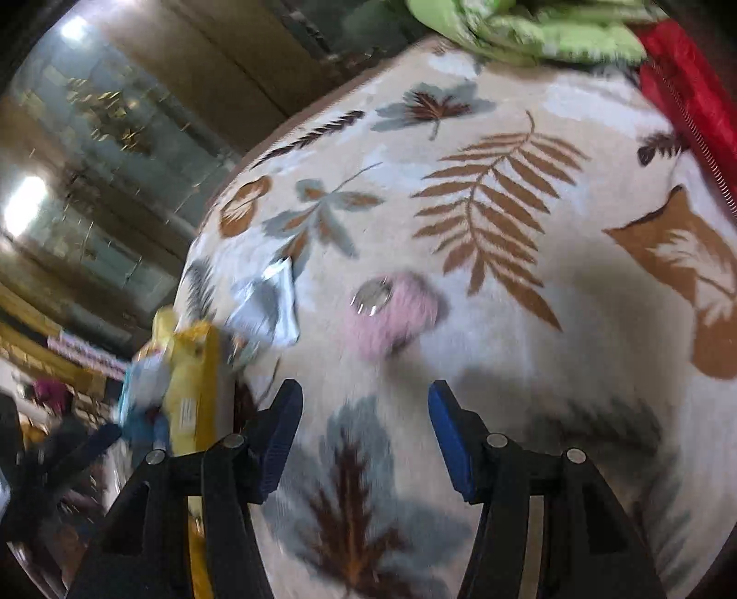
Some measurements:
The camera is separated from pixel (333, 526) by 136 millimeters.
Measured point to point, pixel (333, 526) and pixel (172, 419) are 140 millimeters apart.
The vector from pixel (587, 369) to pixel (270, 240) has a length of 292 millimeters.
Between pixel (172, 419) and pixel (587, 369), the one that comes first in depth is pixel (587, 369).
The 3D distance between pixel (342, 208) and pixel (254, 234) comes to 126 millimeters.
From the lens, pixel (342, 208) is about 244 millimeters away.
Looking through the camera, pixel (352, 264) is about 209 millimeters away.
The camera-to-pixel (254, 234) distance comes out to 306 millimeters.
